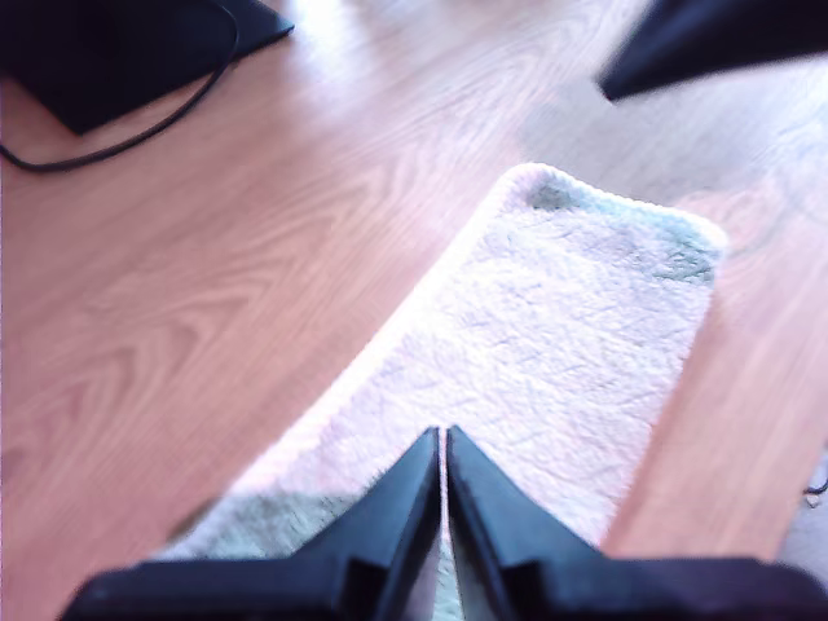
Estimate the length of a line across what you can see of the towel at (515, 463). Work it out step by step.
Real span ≈ 13.9 cm
Edge pixels: (375, 335), (599, 539)
Apparent span = √((599 − 375)² + (539 − 335)²) = 303 px
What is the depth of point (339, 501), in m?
0.251
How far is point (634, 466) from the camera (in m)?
0.268
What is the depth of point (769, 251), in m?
0.349
